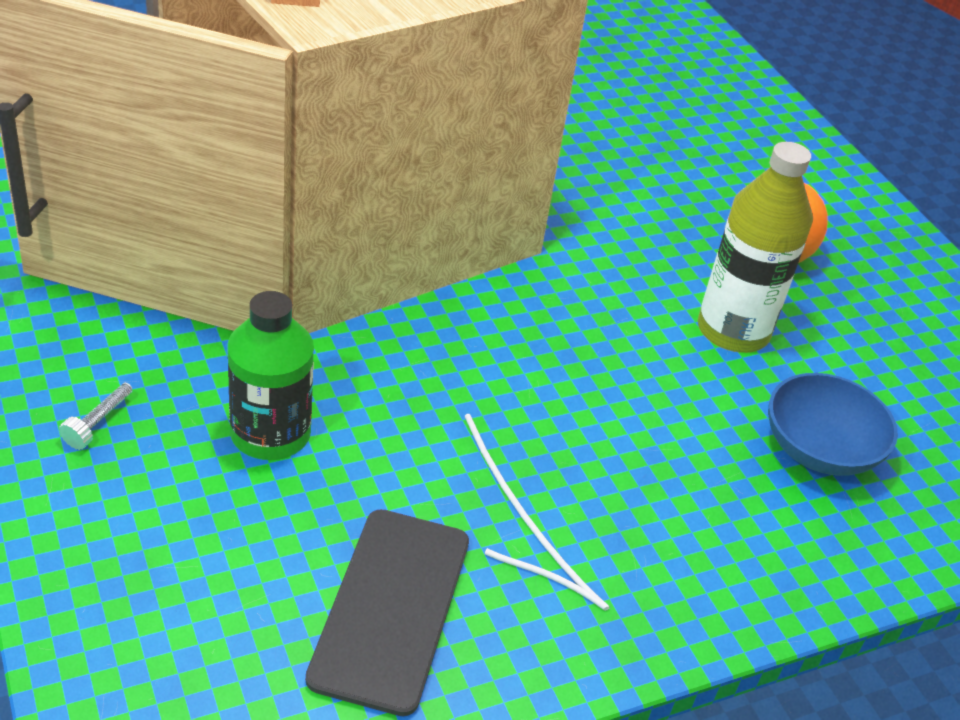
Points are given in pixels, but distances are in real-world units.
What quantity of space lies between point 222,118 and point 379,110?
118mm

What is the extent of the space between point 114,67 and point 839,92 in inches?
94.10

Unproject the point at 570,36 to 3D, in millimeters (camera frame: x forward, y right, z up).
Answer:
(1045, 73, 261)

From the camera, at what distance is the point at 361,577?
2.967 ft

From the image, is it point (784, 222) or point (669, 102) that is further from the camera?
point (669, 102)

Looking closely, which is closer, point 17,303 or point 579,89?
point 17,303

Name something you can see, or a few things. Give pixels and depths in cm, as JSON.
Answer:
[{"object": "bottle", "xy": [270, 380], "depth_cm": 92.6}]

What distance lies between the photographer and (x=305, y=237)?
3.338ft

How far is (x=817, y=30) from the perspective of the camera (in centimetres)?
322.7

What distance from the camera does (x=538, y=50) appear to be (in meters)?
1.03

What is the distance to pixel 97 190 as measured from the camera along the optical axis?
3.338 feet

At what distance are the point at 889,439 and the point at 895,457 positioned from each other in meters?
0.03

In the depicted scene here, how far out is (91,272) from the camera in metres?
1.08

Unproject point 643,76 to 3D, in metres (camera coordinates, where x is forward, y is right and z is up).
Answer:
(1.461, 0.184, 0.320)

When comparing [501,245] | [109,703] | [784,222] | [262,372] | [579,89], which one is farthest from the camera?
[579,89]

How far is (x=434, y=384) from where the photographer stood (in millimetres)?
1064

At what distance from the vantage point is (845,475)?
3.350 feet

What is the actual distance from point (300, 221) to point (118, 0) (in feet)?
7.17
